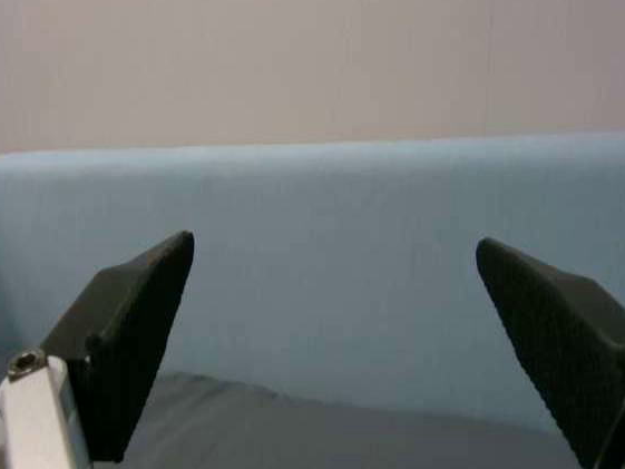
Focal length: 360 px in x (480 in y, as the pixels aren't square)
How far is point (489,114) from where the picture was taken, in meters? Tell me briefly.
Answer:
Point (489,114) lies at roughly 0.691 m from the camera.
Point (369,0) to point (529,86), how far, in meters? Tell me briefly.
Answer:
From point (369,0) to point (529,86) it is 0.319 m.
I'd like the distance from the camera to point (492,126). I need it in meters. Tell me briefly.
Answer:
Point (492,126) lies at roughly 0.697 m from the camera.
Looking at this photo, is point (158,33) farther from the camera than point (529,86)? Answer yes or no.
Answer:
yes
Please give distance of point (419,1) from point (206,29). I need it in meters. Use a full sentence.
Answer:
Taking depth into account, point (419,1) and point (206,29) are 0.431 m apart.
Where along the depth axis is point (369,0), counting from the camera, in meters? Tell me briefly.
Answer:
The z-distance from the camera to point (369,0) is 0.698 m.
Point (419,1) is how far from the camera, in meters? Use a full sentence.
Answer:
From the viewpoint of this photo, point (419,1) is 0.683 m away.
i need the depth for point (206,29)
I need it in meters. Use a full sentence.
Answer:
From where the picture was taken, point (206,29) is about 0.766 m away.
